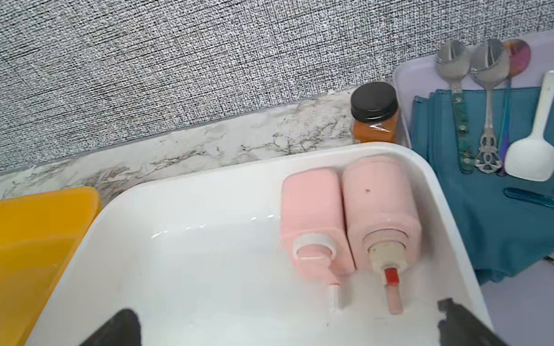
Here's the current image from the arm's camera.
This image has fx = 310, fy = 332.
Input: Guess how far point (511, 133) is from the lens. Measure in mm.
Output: Roughly 328 millimetres from the viewpoint.
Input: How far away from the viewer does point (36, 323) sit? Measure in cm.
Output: Maybe 29.2 centimetres.
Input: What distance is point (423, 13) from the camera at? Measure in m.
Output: Looks like 0.434 metres.
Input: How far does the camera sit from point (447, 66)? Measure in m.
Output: The camera is 0.402 metres from point (447, 66).
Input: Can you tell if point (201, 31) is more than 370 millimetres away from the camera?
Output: Yes.
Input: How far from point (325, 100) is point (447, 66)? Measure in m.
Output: roughly 0.176 metres
